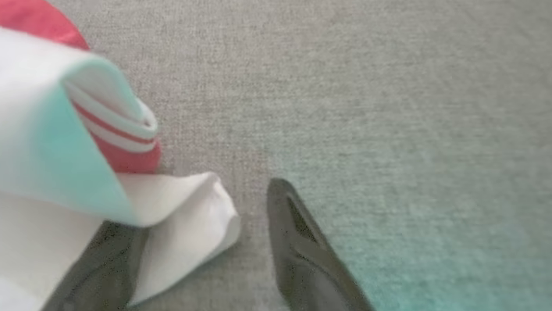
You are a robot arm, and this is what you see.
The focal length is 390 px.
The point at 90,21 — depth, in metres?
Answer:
It's about 0.158 m away.
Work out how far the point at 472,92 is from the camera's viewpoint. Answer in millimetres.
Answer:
About 130 mm from the camera.
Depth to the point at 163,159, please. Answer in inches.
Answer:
That's 4.2 in.
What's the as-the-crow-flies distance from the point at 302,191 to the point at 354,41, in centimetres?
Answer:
Just about 7.1 cm.
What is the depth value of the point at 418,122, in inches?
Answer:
Maybe 4.7 in.
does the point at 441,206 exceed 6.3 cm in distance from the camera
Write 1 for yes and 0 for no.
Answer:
1
